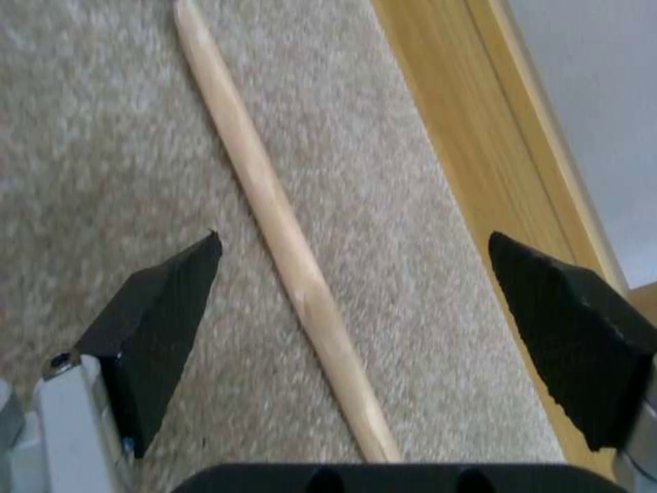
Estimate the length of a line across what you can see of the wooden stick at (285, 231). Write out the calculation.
Physical size ≈ 1.6 cm
Edges: (266, 241), (298, 226)
Size in the image = √((298 − 266)² + (241 − 226)²) = 35 px
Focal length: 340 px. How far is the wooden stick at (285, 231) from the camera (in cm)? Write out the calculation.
Depth = focal length × physical size / size in the image = 340 × 1.6 / 35 = 15.5 cm
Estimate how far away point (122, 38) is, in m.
0.143
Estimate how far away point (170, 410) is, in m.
0.116
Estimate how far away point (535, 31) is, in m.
0.775
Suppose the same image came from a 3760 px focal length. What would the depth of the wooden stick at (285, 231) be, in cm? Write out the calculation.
Depth = focal length × physical size / size in the image = 3760 × 1.6 / 35 = 171.9 cm
